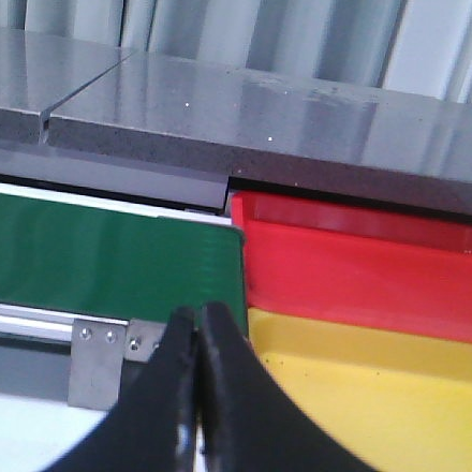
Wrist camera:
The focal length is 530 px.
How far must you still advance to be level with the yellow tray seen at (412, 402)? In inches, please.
8.6

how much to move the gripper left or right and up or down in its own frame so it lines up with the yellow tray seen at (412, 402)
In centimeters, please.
15.4 to the right, 20.5 down

